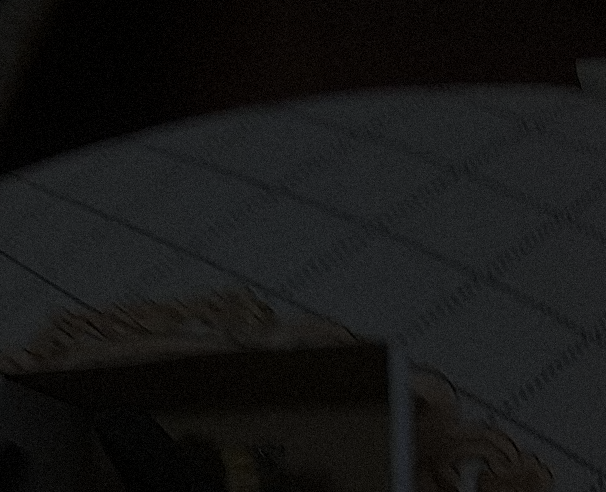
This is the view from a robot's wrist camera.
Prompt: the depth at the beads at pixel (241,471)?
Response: It's 19.7 cm away.

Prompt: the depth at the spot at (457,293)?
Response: It's roughly 23.7 cm from the lens.

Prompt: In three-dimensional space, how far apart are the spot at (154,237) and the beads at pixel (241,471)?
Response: That's roughly 15.1 cm.

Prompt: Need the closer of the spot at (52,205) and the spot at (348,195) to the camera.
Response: The spot at (348,195).

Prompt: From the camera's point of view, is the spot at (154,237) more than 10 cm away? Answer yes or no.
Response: Yes.

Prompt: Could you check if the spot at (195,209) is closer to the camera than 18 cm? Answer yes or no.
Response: No.

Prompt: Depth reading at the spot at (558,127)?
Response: I'd estimate 27.5 cm.

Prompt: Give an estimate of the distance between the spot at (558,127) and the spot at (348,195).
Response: About 13.9 cm apart.

